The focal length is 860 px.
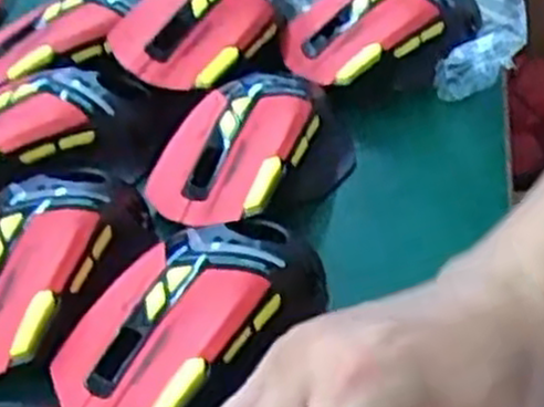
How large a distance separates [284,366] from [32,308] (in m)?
0.124

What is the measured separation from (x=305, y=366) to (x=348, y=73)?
23.5cm

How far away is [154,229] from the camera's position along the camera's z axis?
0.388 meters

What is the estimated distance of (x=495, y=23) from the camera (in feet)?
1.589

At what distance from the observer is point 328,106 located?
0.425 meters

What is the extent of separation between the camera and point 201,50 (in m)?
0.428

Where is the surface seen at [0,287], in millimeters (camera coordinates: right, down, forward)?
(-103, 32, 334)

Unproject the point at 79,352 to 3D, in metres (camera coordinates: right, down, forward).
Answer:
(-0.071, 0.055, 0.318)

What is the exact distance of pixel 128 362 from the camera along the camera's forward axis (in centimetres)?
30.5

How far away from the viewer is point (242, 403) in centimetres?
24.9

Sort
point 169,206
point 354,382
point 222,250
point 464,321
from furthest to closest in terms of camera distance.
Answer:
1. point 169,206
2. point 222,250
3. point 464,321
4. point 354,382

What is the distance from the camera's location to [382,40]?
17.14 inches

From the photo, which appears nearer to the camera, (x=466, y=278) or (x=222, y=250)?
(x=466, y=278)

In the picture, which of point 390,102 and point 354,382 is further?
point 390,102

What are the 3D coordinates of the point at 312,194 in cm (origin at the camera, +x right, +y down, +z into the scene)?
(1.9, -0.4, 39.4)

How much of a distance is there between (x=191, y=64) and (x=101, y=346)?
0.164 metres

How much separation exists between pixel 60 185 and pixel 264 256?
95 mm

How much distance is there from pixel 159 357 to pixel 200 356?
0.60 inches

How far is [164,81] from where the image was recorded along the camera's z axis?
42.7 centimetres

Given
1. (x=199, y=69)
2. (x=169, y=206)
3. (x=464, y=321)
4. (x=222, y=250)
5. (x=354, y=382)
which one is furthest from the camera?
(x=199, y=69)

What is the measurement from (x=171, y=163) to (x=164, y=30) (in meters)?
0.075

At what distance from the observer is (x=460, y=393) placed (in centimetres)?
23.0

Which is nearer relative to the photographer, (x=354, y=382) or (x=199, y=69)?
(x=354, y=382)
